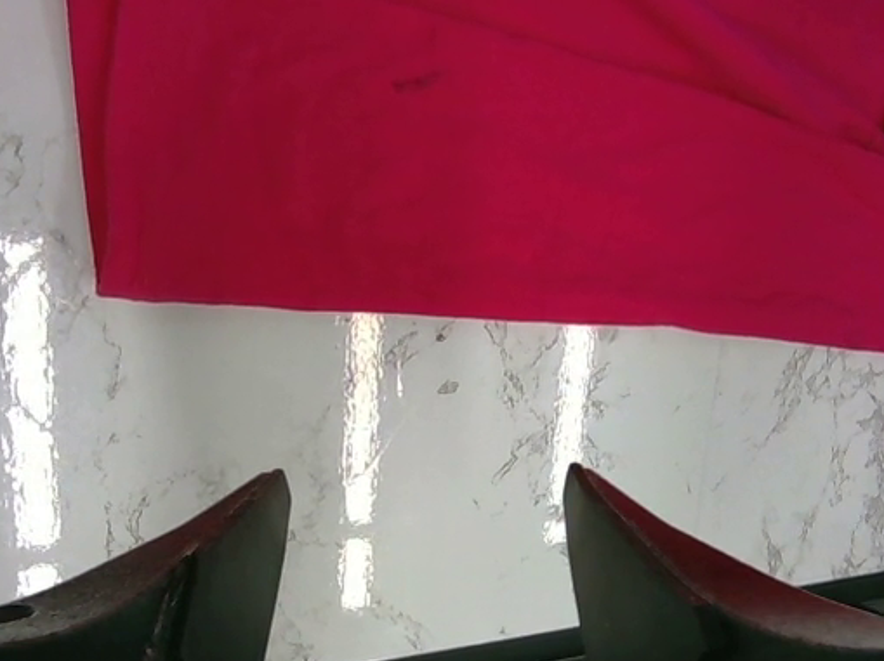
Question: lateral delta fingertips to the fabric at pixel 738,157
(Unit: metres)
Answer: Maybe 0.165 m right.

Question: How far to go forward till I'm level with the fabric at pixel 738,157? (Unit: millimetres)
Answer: About 244 mm along the axis.

